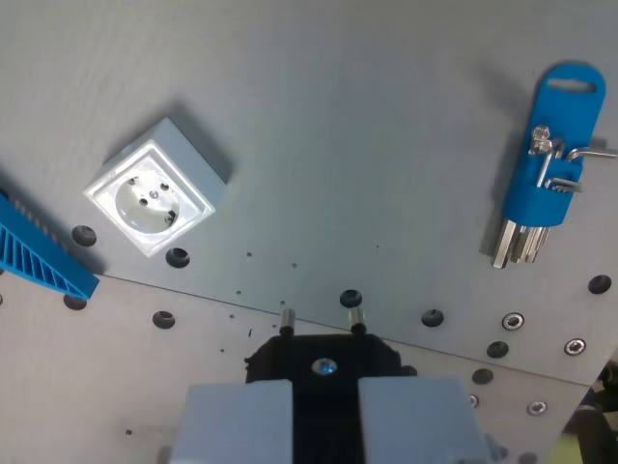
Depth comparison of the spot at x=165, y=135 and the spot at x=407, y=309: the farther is the spot at x=407, y=309.
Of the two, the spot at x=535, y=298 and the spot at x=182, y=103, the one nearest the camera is the spot at x=182, y=103.
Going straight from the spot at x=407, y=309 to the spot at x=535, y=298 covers 10.0 cm.
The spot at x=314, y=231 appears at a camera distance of 44.3 cm.
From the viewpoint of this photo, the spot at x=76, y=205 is 43.4 cm away.
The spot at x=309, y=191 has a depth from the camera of 42.8 cm.
